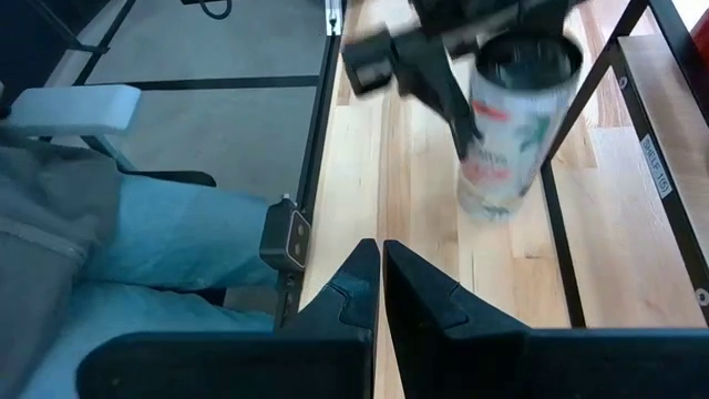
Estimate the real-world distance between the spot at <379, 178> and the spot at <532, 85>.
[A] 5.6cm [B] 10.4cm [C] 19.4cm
[C] 19.4cm
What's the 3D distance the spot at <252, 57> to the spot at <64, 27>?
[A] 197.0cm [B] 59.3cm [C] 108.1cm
[C] 108.1cm
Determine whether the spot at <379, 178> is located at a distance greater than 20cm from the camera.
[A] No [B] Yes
[B] Yes
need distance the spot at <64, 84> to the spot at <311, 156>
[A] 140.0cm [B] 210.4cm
[B] 210.4cm
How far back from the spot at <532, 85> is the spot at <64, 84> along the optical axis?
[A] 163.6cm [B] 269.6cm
[A] 163.6cm
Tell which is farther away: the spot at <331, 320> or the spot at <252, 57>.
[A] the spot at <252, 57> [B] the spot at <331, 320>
[A] the spot at <252, 57>
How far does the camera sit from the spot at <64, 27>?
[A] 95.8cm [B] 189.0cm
[B] 189.0cm
